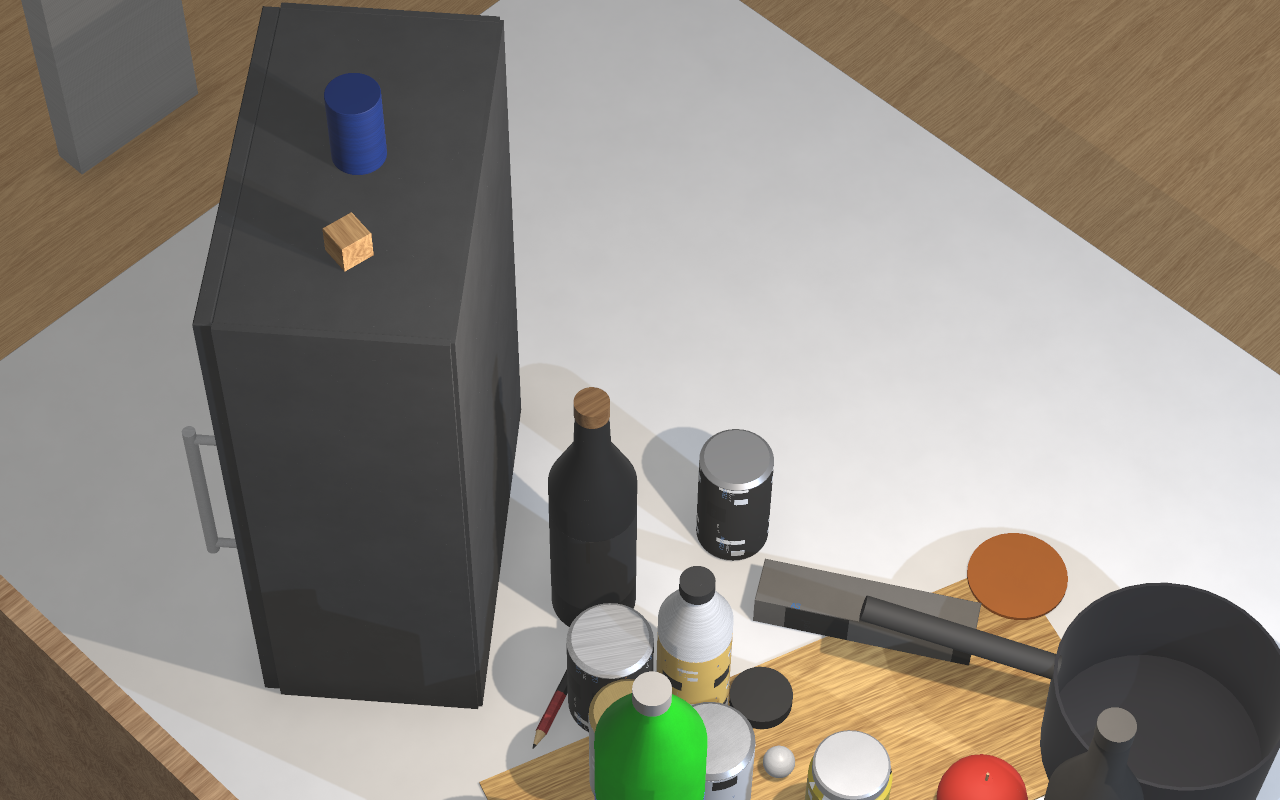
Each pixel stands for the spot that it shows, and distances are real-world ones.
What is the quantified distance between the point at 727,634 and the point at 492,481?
24.4 cm

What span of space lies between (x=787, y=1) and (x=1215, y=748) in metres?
1.677

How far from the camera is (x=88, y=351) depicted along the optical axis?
2.663 meters

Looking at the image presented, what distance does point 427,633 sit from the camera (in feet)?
7.674

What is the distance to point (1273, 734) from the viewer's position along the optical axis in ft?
7.762

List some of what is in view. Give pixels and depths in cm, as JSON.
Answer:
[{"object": "pot", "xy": [1152, 671], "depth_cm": 245.7}, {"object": "box", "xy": [842, 606], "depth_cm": 245.5}]

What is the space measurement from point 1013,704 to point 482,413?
0.556 meters

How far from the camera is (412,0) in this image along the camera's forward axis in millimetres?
3822

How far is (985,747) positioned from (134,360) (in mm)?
888

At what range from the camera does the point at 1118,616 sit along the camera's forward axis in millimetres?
2408

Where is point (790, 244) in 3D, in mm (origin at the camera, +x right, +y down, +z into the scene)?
(149, -154, 2748)

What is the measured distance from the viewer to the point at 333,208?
2.084m

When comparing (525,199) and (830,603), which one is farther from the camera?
(525,199)

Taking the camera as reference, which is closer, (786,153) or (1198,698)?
(1198,698)

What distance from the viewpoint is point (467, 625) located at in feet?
7.622

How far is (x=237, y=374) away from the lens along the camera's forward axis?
205.9 cm

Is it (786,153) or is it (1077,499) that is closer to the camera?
(1077,499)

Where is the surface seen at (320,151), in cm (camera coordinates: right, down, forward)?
(-24.3, -18.9, 211.7)
